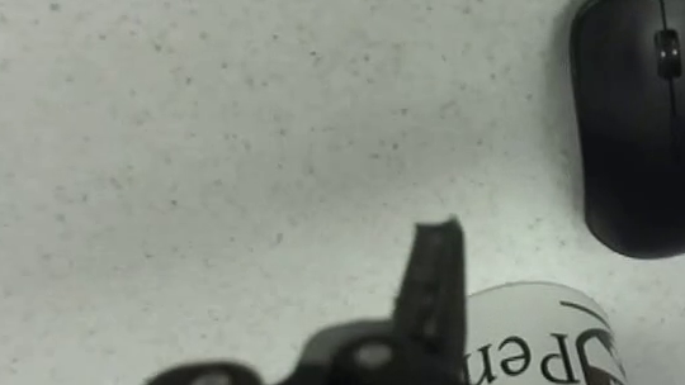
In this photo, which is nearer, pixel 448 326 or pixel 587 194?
pixel 448 326

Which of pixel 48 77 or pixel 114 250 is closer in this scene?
pixel 48 77

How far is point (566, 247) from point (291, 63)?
131mm

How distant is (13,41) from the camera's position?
305 millimetres

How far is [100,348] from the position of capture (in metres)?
0.388

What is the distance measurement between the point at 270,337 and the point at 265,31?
137 millimetres

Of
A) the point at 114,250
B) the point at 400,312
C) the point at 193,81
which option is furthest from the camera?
the point at 114,250

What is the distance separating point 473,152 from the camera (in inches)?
12.99

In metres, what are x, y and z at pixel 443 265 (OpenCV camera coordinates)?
(0.015, 0.011, 0.142)

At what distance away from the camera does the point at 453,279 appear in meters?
0.142

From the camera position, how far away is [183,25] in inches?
11.84

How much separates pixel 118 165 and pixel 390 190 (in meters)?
0.091

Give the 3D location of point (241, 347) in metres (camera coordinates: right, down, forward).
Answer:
(-0.038, 0.062, 0.389)

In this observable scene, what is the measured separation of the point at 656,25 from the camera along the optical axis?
281mm

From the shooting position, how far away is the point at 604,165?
0.311m

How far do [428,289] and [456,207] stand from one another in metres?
0.213

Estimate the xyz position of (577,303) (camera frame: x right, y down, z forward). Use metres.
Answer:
(0.094, 0.045, 0.365)

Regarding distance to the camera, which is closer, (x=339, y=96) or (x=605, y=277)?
(x=339, y=96)

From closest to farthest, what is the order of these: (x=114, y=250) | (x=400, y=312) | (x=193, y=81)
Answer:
(x=400, y=312), (x=193, y=81), (x=114, y=250)

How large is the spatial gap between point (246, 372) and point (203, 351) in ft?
0.921

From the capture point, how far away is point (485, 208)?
0.345 m

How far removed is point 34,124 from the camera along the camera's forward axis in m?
0.324

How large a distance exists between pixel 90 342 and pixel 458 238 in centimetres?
26.6
